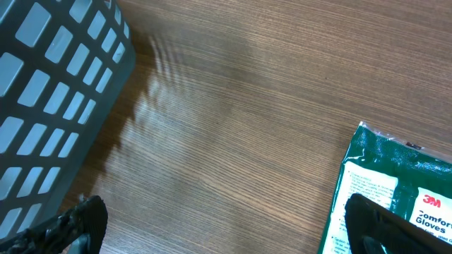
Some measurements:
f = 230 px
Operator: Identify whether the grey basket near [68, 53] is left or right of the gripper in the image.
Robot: Pretty sure it's left.
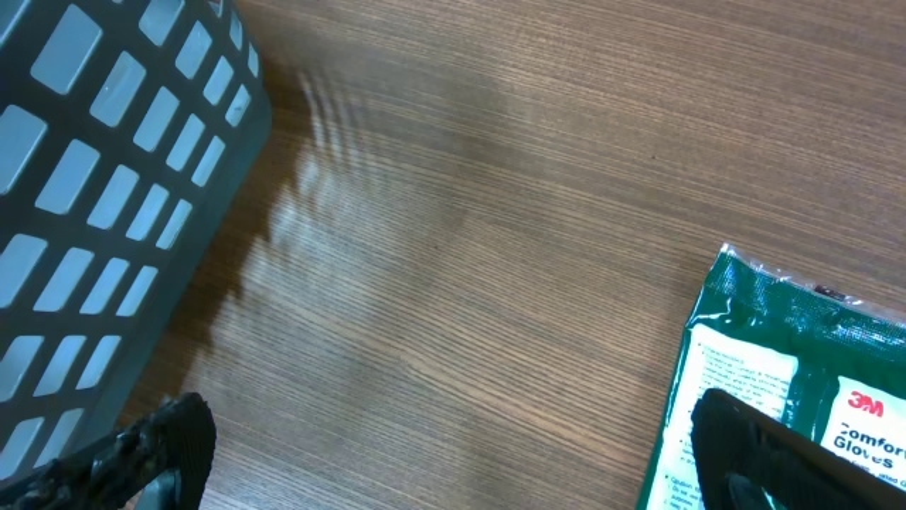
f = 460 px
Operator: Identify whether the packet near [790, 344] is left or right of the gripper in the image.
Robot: Pretty sure it's right.
